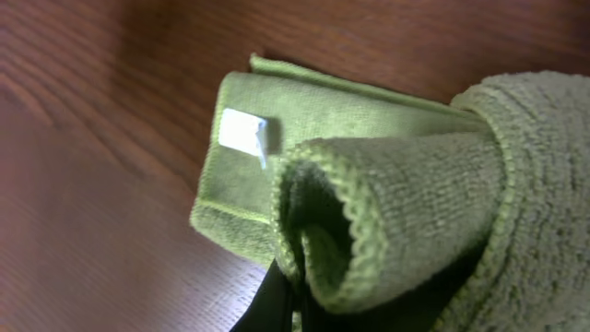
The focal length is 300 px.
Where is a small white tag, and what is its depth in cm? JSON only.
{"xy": [242, 127], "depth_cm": 16.8}
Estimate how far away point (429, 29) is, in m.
0.157
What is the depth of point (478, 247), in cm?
8.9
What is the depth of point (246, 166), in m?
0.170
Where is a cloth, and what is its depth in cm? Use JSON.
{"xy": [418, 188], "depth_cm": 7.3}
